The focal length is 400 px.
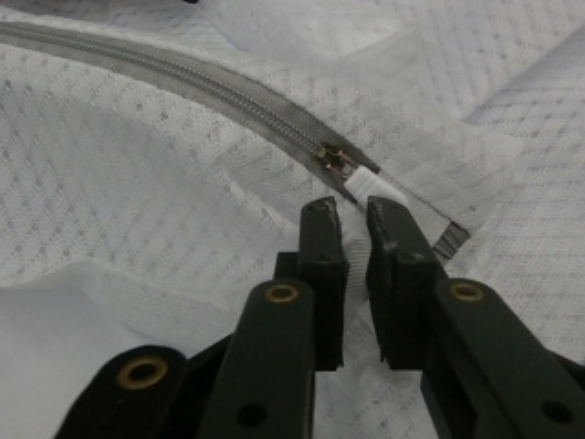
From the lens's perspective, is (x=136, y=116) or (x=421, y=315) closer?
(x=421, y=315)

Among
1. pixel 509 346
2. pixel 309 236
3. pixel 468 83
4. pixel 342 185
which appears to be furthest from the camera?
pixel 468 83

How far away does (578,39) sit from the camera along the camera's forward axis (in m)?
0.14

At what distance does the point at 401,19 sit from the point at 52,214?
145 millimetres

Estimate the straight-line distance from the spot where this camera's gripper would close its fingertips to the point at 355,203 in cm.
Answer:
1.1

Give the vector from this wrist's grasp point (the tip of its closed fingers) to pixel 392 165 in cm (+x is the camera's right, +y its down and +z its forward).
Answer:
(1.1, -2.2, 0.5)

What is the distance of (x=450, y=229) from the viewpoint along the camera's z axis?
0.12 meters

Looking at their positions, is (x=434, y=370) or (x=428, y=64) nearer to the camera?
(x=434, y=370)

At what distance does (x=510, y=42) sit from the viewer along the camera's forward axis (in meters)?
0.14

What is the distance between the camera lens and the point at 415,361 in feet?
0.26

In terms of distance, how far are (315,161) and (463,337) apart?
0.07 m

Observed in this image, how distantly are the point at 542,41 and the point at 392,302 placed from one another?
129mm

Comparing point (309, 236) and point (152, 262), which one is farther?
point (152, 262)

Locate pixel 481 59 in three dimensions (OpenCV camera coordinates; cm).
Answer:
(6.9, -5.8, 13.8)

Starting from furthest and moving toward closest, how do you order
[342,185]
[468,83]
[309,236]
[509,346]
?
[468,83] → [342,185] → [309,236] → [509,346]

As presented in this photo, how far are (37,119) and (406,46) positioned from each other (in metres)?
0.13

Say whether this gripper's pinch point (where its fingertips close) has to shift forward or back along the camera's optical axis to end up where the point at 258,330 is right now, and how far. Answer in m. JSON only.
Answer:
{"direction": "back", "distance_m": 0.049}

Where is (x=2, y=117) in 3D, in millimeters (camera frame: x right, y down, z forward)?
(-90, -32, 132)

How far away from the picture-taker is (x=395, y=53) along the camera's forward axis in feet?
0.48

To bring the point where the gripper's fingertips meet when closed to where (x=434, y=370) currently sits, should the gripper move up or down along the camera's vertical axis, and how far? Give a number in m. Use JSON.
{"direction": "down", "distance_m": 0.021}

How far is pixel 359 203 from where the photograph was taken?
0.368 ft

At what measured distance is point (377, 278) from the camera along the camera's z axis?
0.285ft

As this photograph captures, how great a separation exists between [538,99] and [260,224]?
0.12 meters

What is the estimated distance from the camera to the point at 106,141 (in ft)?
0.41

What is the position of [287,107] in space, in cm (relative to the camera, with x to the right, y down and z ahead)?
(-0.1, -3.3, 11.8)

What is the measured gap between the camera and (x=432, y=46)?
0.15m

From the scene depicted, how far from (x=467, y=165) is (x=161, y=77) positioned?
95 millimetres
